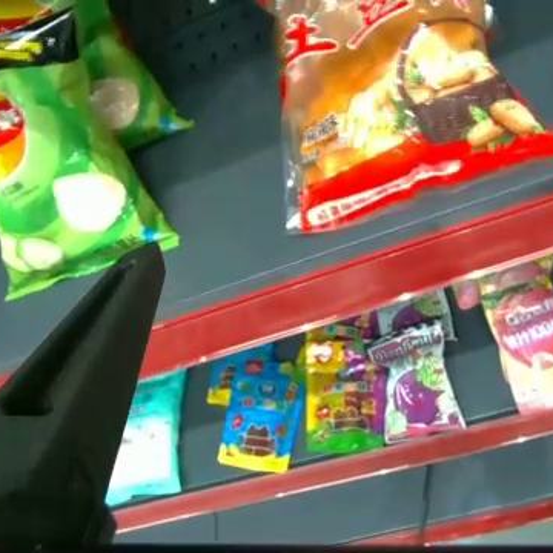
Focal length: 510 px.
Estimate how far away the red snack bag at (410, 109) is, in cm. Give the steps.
True span ≈ 15.4 cm
Opposite edges: (285, 117), (523, 102)
Apparent span = √((523 − 285)² + (117 − 102)²) = 238 px
Distance = focal length × true span / apparent span = 510 × 15.4 / 238 = 33.0 cm
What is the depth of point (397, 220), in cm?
33.1
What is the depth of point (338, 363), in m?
0.737
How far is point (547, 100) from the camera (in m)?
0.345
